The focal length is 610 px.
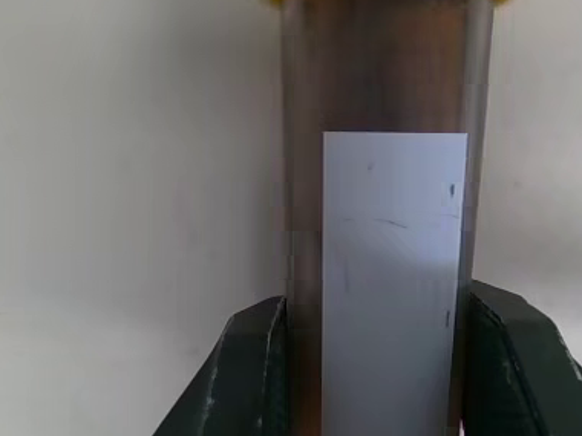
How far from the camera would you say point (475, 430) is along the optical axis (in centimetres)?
8.2

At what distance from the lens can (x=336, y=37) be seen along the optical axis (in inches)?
2.86

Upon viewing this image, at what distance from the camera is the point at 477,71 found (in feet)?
0.246

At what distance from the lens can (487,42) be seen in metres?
0.077

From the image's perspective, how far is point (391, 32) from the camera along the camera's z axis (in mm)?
71

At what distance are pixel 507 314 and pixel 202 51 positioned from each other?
65 millimetres

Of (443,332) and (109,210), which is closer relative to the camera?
(443,332)

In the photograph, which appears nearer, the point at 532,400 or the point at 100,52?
the point at 532,400

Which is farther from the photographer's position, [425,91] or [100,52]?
[100,52]

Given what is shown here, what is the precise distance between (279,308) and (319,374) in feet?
0.036

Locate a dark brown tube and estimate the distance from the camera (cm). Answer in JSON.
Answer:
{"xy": [392, 71], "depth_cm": 7.1}

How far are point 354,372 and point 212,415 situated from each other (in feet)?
0.071

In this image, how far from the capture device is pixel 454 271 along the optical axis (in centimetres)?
7.7

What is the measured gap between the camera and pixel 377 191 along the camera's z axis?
7.2cm

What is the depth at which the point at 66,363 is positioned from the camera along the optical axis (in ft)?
0.401

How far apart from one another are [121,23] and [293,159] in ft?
0.155

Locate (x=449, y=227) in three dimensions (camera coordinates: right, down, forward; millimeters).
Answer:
(20, 1, 75)

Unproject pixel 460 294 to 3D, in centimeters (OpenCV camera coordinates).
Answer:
(2.3, 1.0, 7.9)
